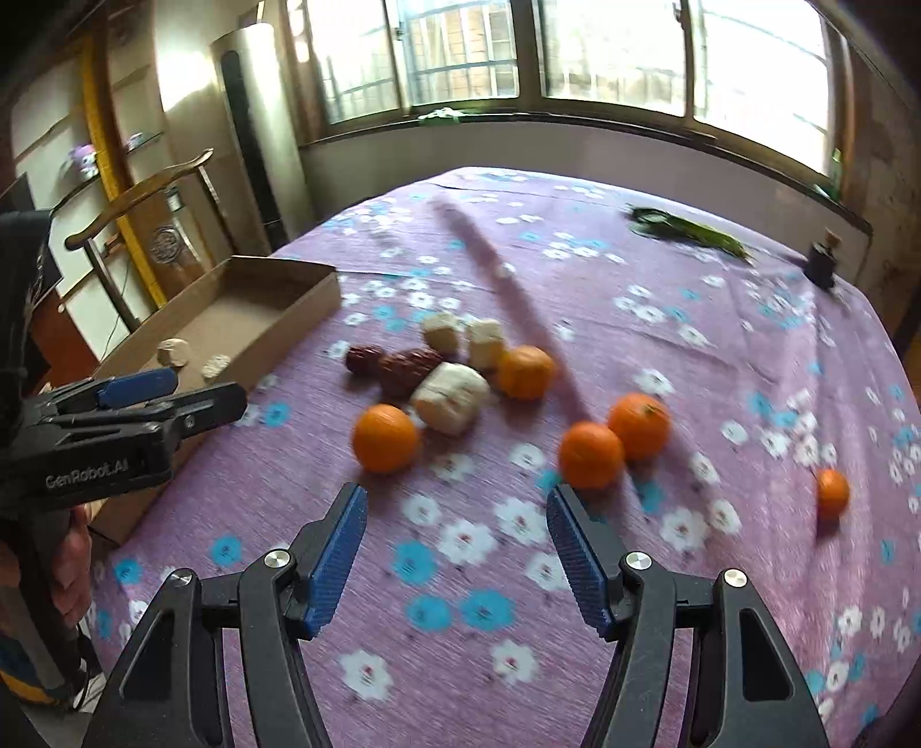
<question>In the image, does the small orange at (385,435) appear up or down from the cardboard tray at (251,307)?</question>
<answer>down</answer>
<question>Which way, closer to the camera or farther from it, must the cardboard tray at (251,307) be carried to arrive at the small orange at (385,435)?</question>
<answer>closer</answer>
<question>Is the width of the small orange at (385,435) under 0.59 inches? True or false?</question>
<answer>false</answer>
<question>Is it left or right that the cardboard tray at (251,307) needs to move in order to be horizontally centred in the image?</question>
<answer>right</answer>
